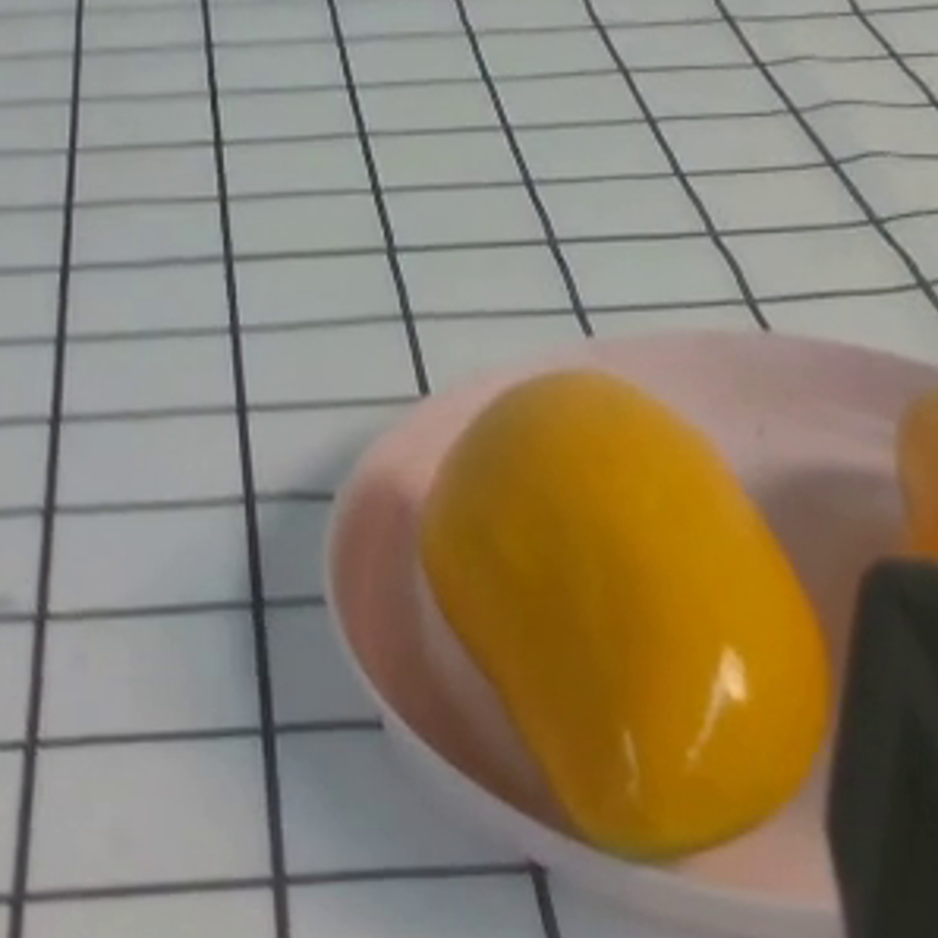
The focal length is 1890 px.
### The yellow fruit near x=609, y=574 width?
5.9cm

